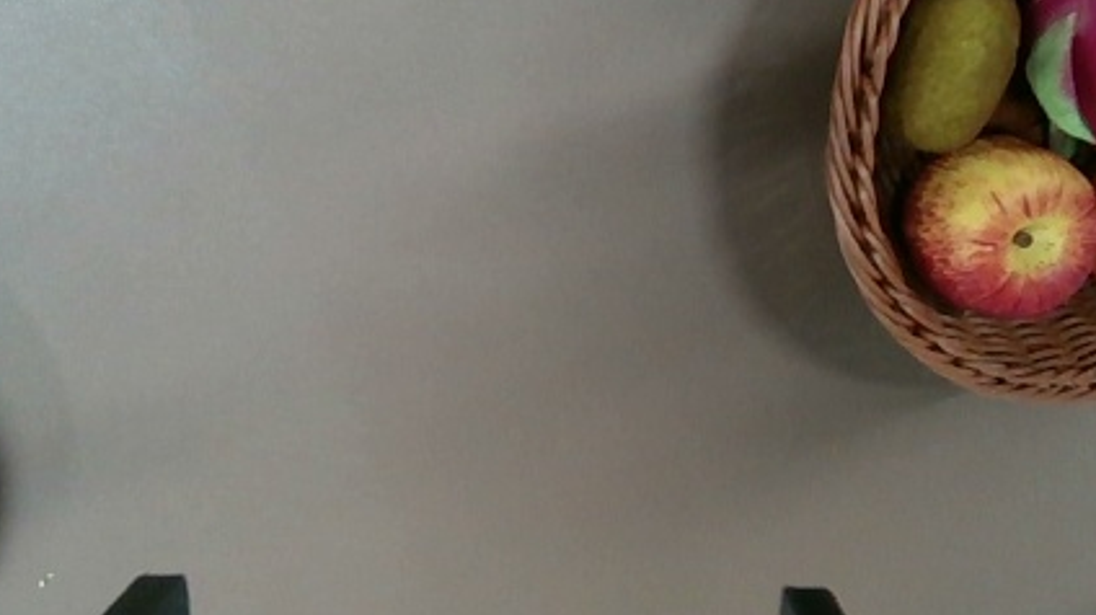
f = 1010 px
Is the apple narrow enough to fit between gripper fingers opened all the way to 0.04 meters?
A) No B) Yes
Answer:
A) No
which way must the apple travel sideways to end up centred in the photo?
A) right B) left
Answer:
B) left
